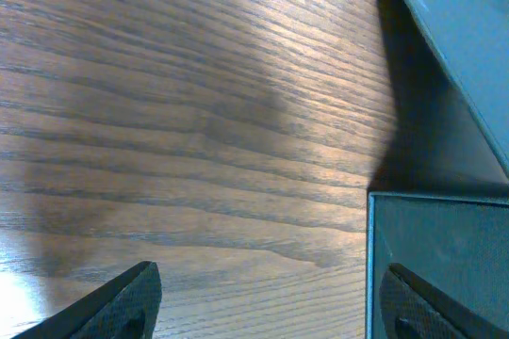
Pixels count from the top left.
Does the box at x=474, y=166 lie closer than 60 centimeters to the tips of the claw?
yes
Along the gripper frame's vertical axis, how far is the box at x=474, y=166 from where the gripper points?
down by 4.3 centimeters
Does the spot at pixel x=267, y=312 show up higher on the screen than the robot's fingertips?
no
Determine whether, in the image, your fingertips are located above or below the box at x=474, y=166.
below
